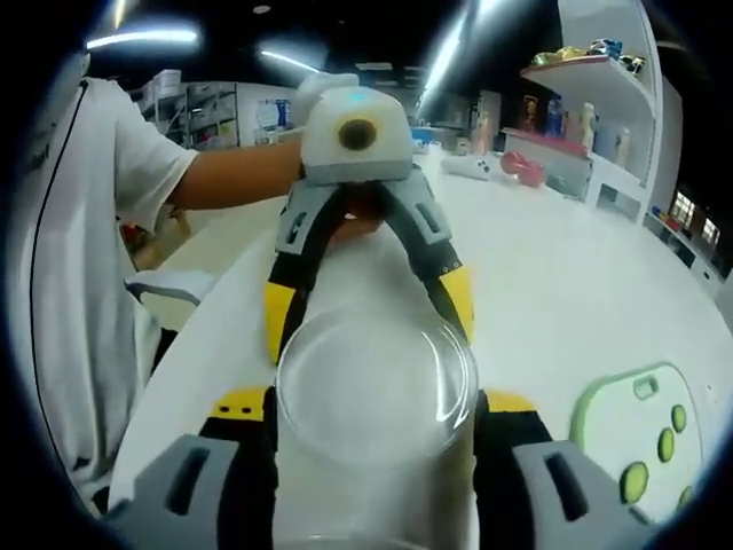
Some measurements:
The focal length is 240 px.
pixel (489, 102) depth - 196in
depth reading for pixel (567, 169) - 22in
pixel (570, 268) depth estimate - 9in
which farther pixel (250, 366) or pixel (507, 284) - pixel (507, 284)
